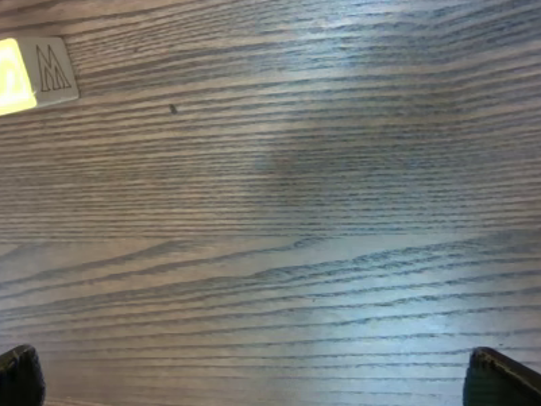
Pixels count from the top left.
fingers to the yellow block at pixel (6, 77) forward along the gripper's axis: 12.6cm
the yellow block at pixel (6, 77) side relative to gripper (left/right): Left
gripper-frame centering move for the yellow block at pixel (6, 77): 10.9cm to the left, 4.5cm up
